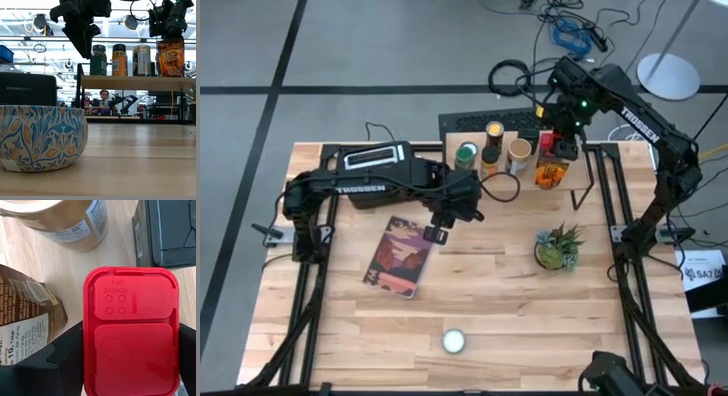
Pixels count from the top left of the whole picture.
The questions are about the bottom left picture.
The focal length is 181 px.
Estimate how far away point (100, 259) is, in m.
0.184
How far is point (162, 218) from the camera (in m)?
0.101
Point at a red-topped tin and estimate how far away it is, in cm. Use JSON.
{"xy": [130, 332], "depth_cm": 8.3}
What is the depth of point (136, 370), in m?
0.083
